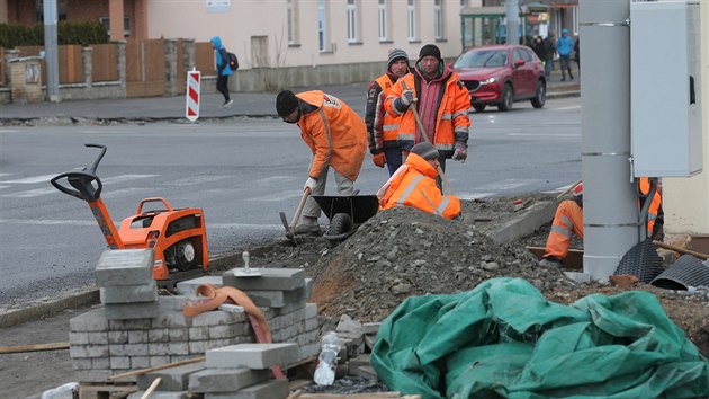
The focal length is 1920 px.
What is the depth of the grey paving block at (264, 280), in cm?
890.2
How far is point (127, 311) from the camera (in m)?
8.586
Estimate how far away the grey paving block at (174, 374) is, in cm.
825.4
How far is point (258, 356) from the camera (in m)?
8.046
